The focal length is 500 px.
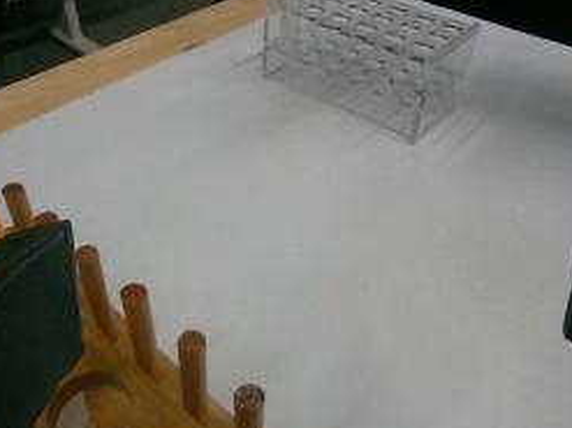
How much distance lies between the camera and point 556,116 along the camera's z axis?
439mm

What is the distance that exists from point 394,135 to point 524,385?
21.5 cm

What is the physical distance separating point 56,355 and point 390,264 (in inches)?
9.68

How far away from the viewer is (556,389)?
25.0 centimetres

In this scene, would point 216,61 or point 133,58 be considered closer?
point 216,61

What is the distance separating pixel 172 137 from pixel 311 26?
0.468 feet

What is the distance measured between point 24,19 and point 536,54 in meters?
1.965

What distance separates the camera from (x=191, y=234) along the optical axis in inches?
12.30

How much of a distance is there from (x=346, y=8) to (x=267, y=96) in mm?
96

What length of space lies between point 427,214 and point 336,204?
61 mm

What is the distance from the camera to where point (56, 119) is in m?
0.395

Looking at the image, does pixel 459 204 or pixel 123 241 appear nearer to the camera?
pixel 123 241

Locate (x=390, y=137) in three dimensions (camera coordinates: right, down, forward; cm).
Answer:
(8.2, -6.0, 40.2)

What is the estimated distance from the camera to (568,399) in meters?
0.247

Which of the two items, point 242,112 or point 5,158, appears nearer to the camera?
point 5,158

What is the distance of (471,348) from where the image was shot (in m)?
0.264

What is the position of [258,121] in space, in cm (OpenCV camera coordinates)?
(-2.3, -7.5, 40.8)

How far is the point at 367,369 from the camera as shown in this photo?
9.93 inches

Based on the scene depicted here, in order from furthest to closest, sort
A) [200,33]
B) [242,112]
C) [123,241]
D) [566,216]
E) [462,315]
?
1. [200,33]
2. [242,112]
3. [566,216]
4. [123,241]
5. [462,315]

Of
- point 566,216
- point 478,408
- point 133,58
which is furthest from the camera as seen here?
point 133,58

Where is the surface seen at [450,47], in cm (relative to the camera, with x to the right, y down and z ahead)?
(11.9, -12.1, 36.8)

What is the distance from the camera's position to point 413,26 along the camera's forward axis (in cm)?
39.6

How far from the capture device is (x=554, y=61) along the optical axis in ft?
1.698
